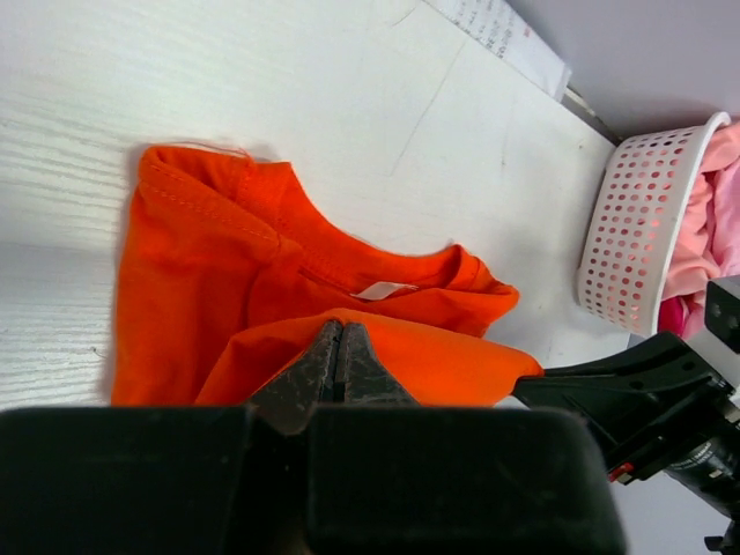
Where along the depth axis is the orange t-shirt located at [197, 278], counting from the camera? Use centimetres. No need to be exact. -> 20
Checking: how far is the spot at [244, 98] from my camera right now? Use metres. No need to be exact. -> 0.20
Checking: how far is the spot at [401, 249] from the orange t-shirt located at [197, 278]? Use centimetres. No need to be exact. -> 14
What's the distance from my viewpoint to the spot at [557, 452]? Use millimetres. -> 32
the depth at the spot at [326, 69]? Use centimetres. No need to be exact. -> 22
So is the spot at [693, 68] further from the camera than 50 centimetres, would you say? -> no
